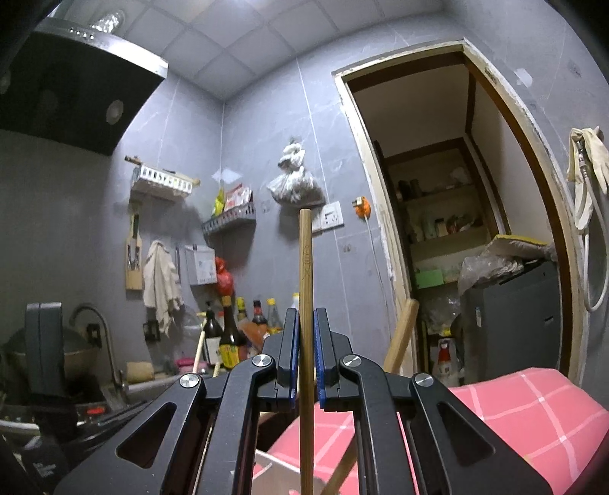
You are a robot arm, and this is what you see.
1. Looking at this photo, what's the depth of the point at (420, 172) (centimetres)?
186.5 centimetres
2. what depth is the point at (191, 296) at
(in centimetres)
89.7 centimetres
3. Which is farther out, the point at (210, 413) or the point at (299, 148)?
the point at (299, 148)
